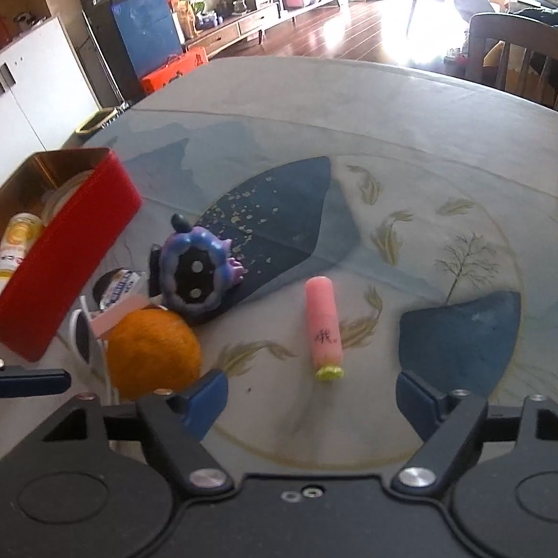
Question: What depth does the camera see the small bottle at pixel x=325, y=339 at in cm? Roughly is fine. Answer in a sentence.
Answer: The depth of the small bottle at pixel x=325, y=339 is 19 cm.

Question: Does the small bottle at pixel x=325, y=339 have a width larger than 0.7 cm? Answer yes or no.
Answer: yes

